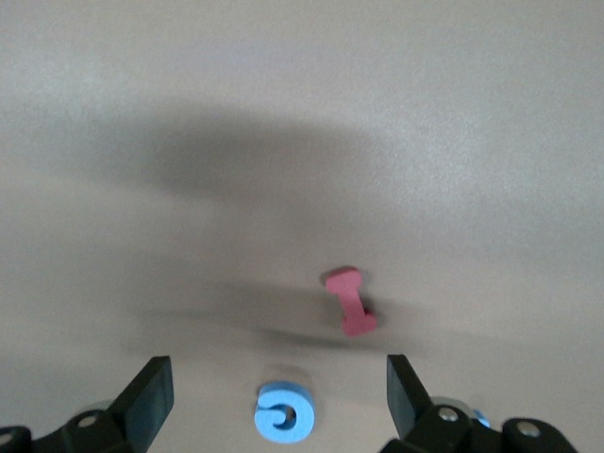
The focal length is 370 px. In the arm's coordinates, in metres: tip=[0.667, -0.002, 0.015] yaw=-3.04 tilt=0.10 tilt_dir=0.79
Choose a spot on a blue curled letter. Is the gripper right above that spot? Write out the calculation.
Blue curled letter: at (277, 396)
Spot straight below the gripper: (285, 341)
Gap right in the image: about -0.003 m
Gap up in the image: about -0.027 m
Image right, in the arm's axes = (cos(yaw), sin(yaw)) = (cos(-3.04), sin(-3.04)) = (-0.995, -0.101)
Image up, in the arm's axes = (-sin(yaw), cos(yaw)) = (0.101, -0.995)
Move = gap right * image right + gap up * image up = -0.003 * (-0.995, -0.101) + (-0.027) * (0.101, -0.995) = (0.000, 0.027) m
Target = tip + move = (0.667, -0.002) + (0.000, 0.027) = (0.667, 0.025) m
Length of the move = sqrt(0.000^2 + 0.027^2) = 0.027 m
Lined up (within 0.02 m)? 0.027 >= 0.02, so no
